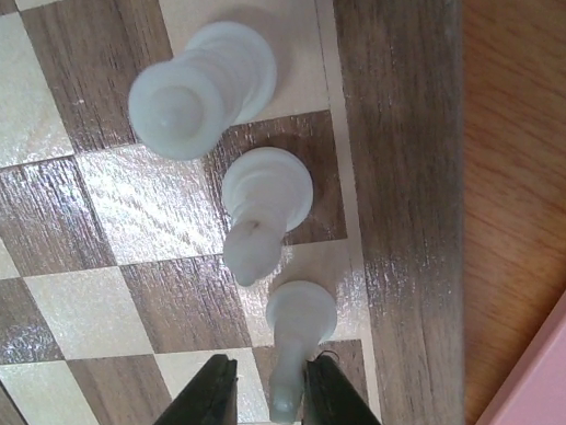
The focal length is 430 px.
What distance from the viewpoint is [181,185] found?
100 mm

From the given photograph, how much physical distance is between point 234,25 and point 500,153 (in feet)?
0.251

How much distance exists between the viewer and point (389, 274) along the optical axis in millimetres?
105

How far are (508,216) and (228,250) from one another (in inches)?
3.50

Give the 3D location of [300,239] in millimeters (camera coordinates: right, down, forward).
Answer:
(4, 6, 103)

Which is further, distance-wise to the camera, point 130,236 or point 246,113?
point 130,236

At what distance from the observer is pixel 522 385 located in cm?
12.7

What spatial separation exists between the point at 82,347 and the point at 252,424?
0.057 metres

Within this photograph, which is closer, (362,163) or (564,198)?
(362,163)

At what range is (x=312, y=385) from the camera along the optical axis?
0.076 metres

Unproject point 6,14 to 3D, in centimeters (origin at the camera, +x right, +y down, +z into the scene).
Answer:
(-5.7, -4.1, 8.7)

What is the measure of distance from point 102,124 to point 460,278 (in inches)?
3.57

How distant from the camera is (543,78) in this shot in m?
0.105

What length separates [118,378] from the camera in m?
0.129

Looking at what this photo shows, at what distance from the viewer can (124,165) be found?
99 mm

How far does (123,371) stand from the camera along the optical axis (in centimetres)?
12.8

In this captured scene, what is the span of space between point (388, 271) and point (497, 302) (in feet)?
0.171

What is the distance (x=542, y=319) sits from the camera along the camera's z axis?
13.4 cm

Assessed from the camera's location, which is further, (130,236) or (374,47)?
(130,236)

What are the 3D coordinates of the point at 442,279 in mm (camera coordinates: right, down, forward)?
(38, 16, 104)

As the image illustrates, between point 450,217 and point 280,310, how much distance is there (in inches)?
1.76
